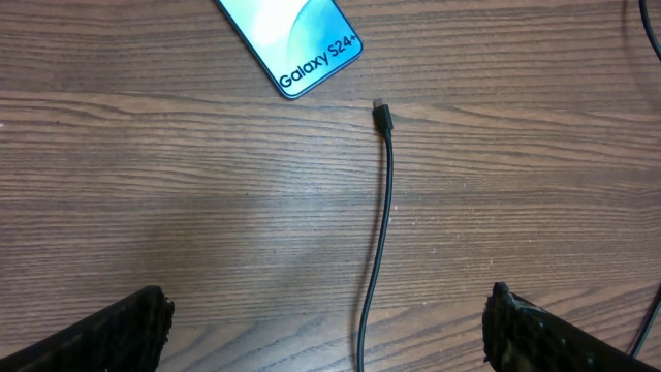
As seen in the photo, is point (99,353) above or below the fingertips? below
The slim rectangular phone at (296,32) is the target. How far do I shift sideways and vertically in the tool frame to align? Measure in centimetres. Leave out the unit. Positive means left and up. (2.5, 6.5)
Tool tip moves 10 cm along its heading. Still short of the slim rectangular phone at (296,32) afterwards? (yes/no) yes
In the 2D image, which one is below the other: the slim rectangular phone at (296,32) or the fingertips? the fingertips
